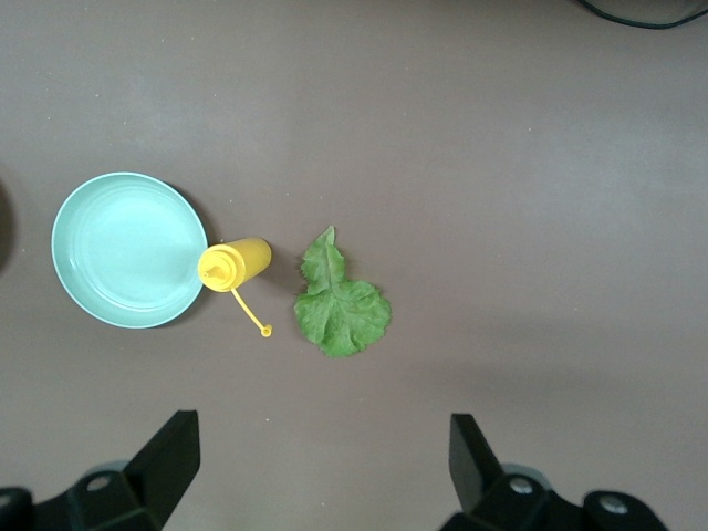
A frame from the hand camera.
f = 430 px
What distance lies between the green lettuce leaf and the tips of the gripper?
397 mm
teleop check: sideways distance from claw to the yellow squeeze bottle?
Left: 109 mm
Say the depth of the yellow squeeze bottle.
412 mm
